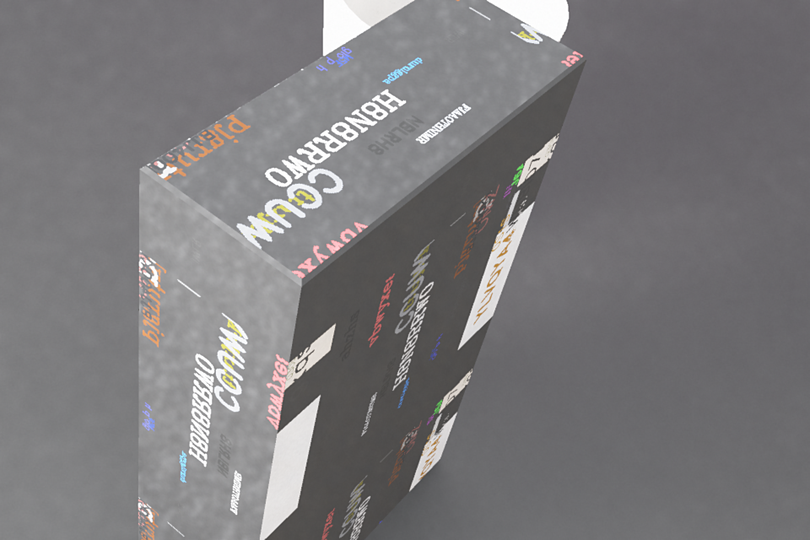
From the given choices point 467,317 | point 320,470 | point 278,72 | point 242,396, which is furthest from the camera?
point 278,72

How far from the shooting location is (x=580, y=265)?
43.6 cm

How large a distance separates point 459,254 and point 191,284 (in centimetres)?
6.7

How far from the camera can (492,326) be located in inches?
16.01

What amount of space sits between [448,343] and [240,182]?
10.3cm

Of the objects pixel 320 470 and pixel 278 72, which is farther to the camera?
pixel 278 72

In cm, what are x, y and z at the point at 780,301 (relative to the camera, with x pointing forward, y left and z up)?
(44.3, -14.9, -1.3)

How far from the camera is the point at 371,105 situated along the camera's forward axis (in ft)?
0.721

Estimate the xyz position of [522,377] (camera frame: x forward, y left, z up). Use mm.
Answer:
(393, -42, -38)

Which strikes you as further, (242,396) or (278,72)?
(278,72)

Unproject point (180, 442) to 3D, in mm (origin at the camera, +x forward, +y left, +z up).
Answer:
(248, 50, -38)

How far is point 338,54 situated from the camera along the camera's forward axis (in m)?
0.229

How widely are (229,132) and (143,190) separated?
0.064 feet

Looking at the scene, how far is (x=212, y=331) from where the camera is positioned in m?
0.212

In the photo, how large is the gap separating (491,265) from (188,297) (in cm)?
9.2

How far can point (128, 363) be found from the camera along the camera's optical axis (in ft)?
1.206

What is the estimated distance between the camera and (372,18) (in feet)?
1.296

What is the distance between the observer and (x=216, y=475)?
245 mm

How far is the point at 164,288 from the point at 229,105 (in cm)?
25.9

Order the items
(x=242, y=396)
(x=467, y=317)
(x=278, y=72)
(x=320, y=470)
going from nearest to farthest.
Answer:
(x=242, y=396) → (x=320, y=470) → (x=467, y=317) → (x=278, y=72)

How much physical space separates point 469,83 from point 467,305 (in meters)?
0.070

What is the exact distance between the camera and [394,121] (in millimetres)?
218
